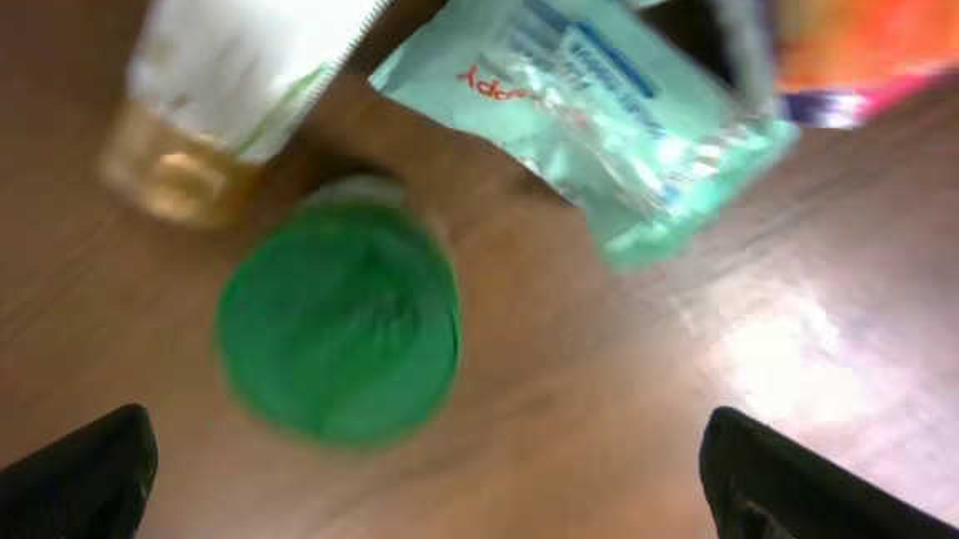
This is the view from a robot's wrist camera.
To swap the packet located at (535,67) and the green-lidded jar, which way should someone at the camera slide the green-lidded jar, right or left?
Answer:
Right.
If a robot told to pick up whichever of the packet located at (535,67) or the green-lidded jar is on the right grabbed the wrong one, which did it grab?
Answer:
The green-lidded jar.
